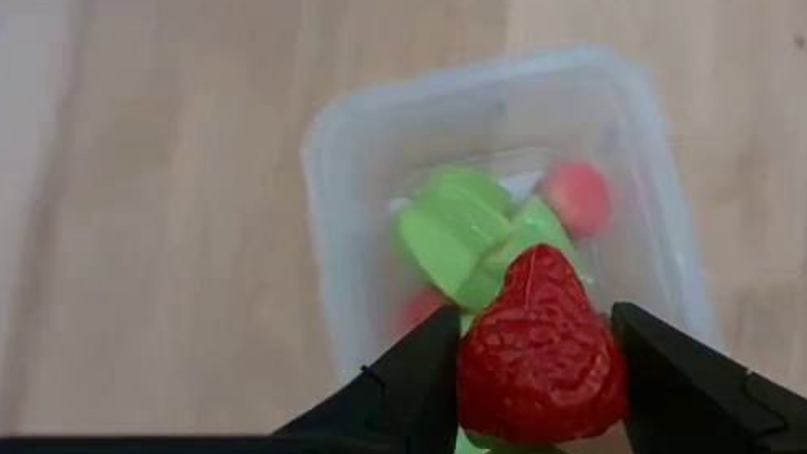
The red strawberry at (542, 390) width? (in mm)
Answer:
Something like 27 millimetres.
